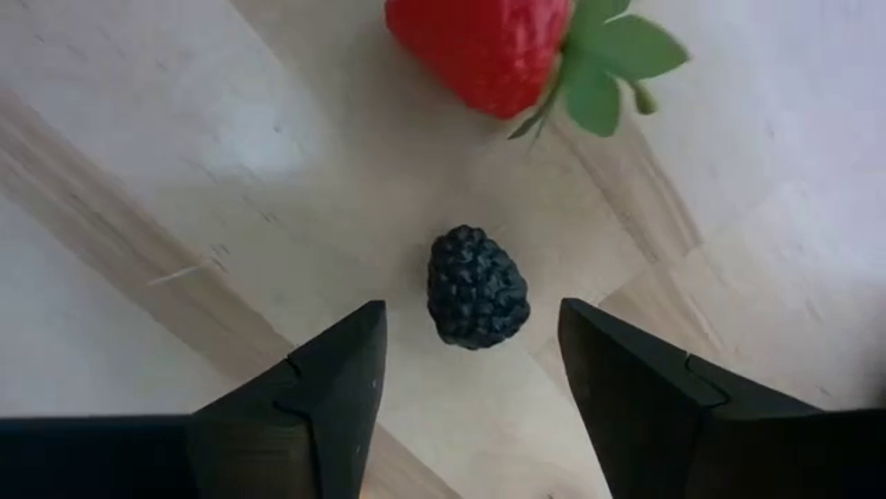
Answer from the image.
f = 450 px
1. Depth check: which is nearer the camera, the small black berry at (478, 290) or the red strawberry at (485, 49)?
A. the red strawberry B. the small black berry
A.
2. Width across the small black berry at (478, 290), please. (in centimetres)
2.1 cm.
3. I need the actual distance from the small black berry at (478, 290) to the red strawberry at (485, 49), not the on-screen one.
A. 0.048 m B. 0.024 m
A.
